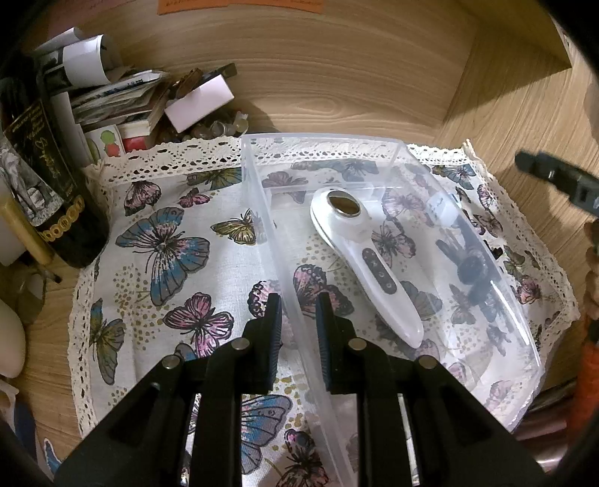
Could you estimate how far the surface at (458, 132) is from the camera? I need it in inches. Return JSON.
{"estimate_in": 13.7}
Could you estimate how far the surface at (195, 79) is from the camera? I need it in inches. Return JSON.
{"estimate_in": 6.8}
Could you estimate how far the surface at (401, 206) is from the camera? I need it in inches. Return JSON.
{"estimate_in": 9.8}
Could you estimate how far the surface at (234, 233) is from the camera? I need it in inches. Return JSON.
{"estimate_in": 7.7}
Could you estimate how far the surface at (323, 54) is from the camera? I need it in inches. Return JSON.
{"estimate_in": 9.5}
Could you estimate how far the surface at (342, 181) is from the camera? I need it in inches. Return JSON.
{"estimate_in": 9.3}
